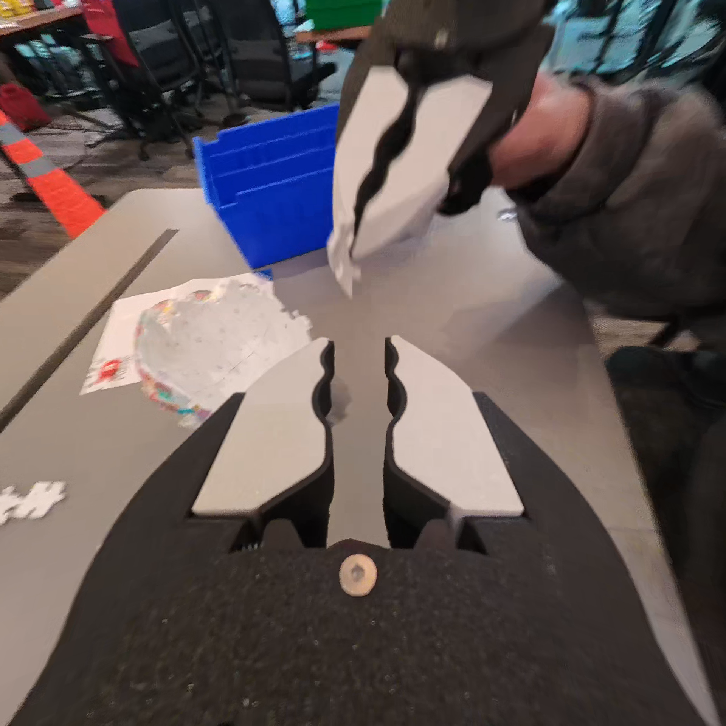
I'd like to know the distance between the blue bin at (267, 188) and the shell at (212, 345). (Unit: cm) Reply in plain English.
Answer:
approx 19.5 cm
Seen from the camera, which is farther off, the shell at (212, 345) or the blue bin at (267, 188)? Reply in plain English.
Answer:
The blue bin lies farther out.
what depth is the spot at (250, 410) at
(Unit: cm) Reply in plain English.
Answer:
Depth: 8.7 cm.
